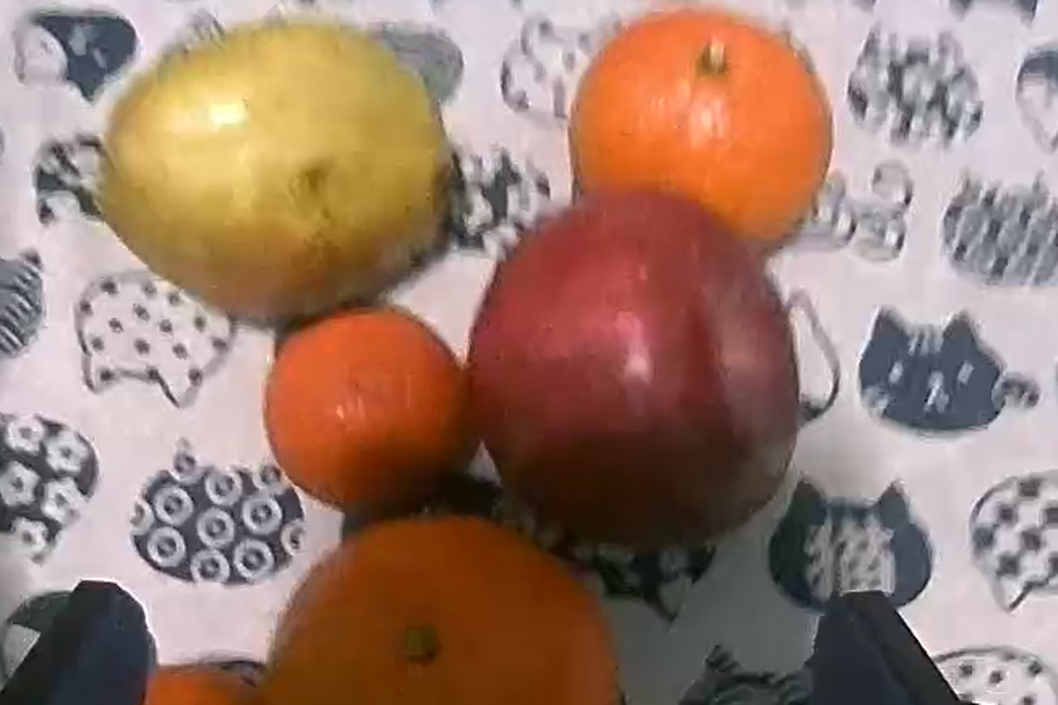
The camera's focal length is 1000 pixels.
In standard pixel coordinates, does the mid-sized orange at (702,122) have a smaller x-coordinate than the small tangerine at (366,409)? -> No
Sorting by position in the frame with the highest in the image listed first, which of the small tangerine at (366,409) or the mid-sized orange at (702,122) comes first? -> The mid-sized orange
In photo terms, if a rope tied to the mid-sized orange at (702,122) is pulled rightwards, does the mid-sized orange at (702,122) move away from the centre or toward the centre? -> Away from the centre
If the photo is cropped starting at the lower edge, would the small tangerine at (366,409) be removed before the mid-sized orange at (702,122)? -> Yes
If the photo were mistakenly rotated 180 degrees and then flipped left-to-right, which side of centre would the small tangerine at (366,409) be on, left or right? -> Left
